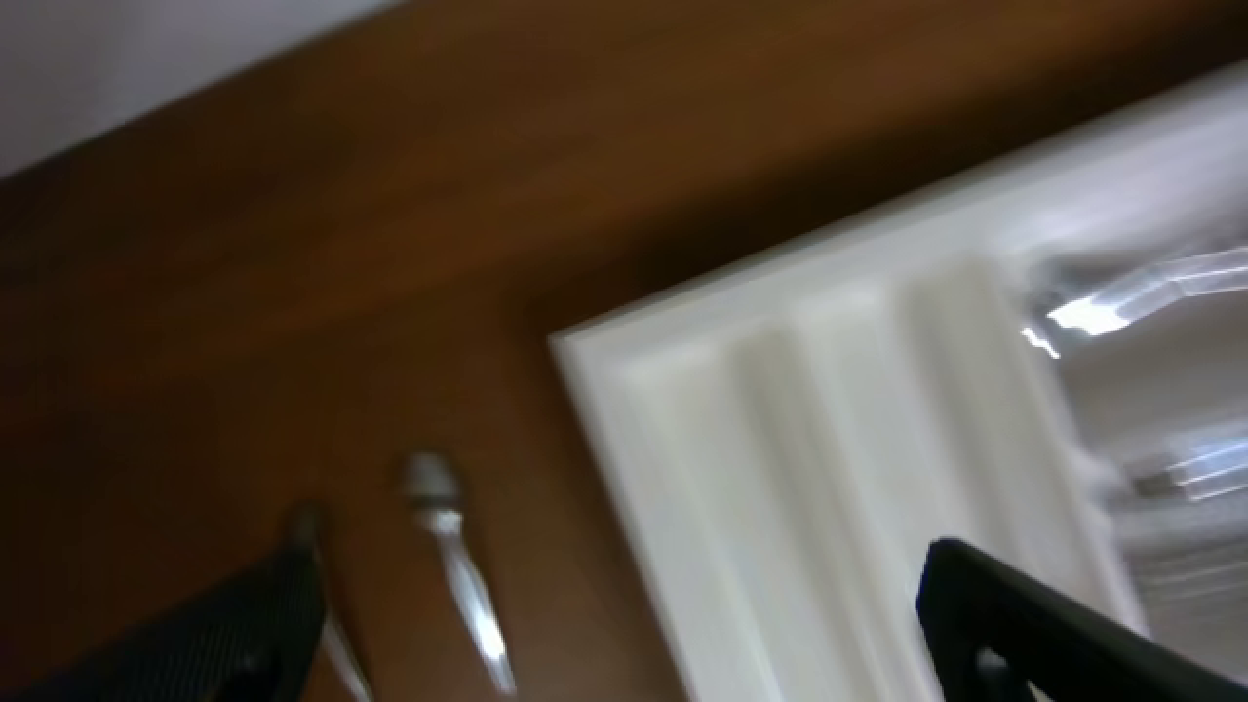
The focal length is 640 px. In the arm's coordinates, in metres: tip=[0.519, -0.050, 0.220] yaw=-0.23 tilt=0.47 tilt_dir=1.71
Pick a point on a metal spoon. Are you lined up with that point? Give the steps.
Metal spoon: pixel (431, 486)
Spot straight below the gripper: (706, 411)
Error right in the image ≈ -0.148 m
Error up in the image ≈ -0.046 m
Image right, in the arm's axes = (cos(yaw), sin(yaw)) = (cos(-0.23), sin(-0.23)) = (0.974, -0.228)
Image up, in the arm's axes = (-sin(yaw), cos(yaw)) = (0.228, 0.974)
Move = error right × image right + error up × image up = -0.148 × (0.974, -0.228) + (-0.046) × (0.228, 0.974) = (-0.155, -0.011) m
Goal = tip + move = (0.519, -0.050) + (-0.155, -0.011) = (0.364, -0.061) m
Distance to move = √((-0.155)² + (-0.011)²) = 0.155 m
Lined up (within 0.02 m)? 0.155 ≥ 0.02, so no
